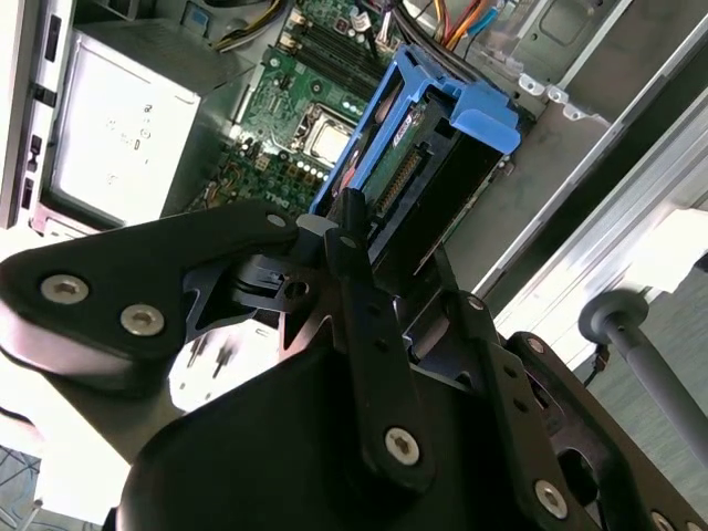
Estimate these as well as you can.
depth of the spot at (x=694, y=363)
(Unit: centimetres) A rough figure will do. Write numbers in words. One hundred sixty-six centimetres.
depth of the spot at (x=115, y=152)
(Unit: centimetres) A rough figure will do. Write numbers in words. Thirty centimetres.
depth of the spot at (x=306, y=122)
(Unit: centimetres) A rough figure will do. Write numbers in words. Forty-two centimetres.
depth of the spot at (x=531, y=114)
(Unit: centimetres) A rough figure will do. Write numbers in words. Forty-one centimetres.
depth of the spot at (x=245, y=451)
(Unit: centimetres) A rough figure will do. Write numbers in words. Six centimetres.
depth of the spot at (x=82, y=165)
(Unit: centimetres) A rough figure will do. Write numbers in words. Thirty centimetres.
how far away is the spot at (x=595, y=90) from the camera in this shot
(Unit: centimetres) A rough figure will do. Write numbers in words. Thirty-five centimetres.
